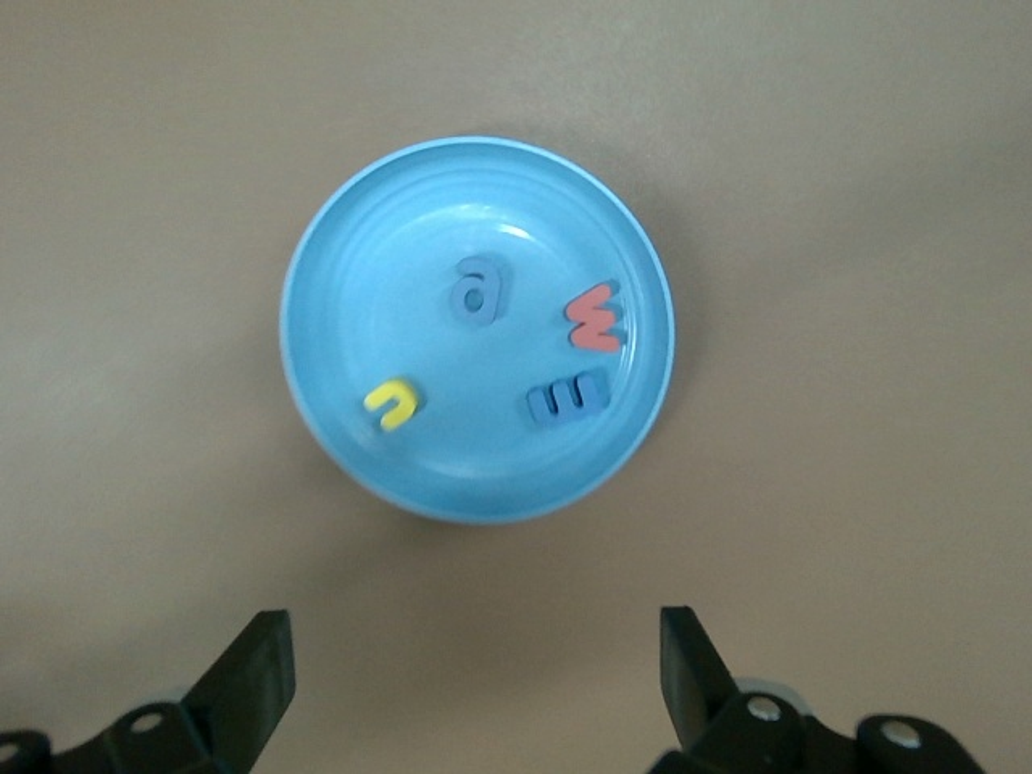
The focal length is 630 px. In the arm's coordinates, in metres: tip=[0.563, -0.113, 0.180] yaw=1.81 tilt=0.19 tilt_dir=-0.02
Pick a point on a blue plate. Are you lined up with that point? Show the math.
Blue plate: at (478, 399)
Where the gripper would land: (512, 397)
Offset right in the image ≈ -0.020 m
Offset up in the image ≈ -0.001 m
Image right, in the arm's axes = (cos(yaw), sin(yaw)) = (cos(1.81), sin(1.81)) = (-0.237, 0.972)
Image up, in the arm's axes = (-sin(yaw), cos(yaw)) = (-0.972, -0.237)
Move = offset right × image right + offset up × image up = -0.020 × (-0.237, 0.972) + (-0.001) × (-0.972, -0.237) = (0.006, -0.019) m
Goal = tip + move = (0.563, -0.113) + (0.006, -0.019) = (0.569, -0.132) m
Distance to move = √(0.006² + (-0.019)²) = 0.01992 m
Lined up (within 0.02 m)? 0.01992 < 0.02, so yes
